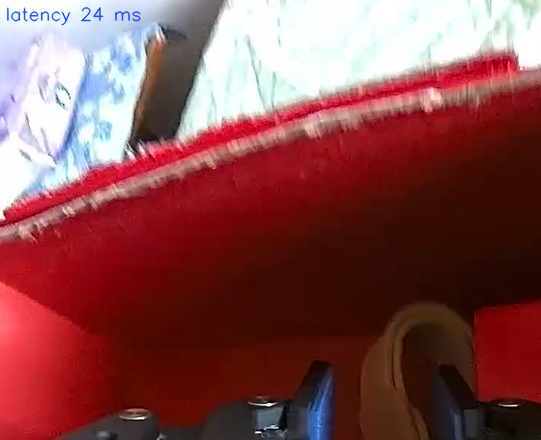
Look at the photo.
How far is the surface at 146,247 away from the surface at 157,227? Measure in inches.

~0.7 in

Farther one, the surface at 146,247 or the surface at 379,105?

the surface at 146,247

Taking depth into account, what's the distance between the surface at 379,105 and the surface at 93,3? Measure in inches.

~25.0 in

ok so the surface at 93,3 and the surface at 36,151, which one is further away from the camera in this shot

the surface at 93,3

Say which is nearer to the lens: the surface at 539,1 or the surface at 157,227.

the surface at 157,227

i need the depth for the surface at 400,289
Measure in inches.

~7.7 in

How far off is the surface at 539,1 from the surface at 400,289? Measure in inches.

~8.1 in

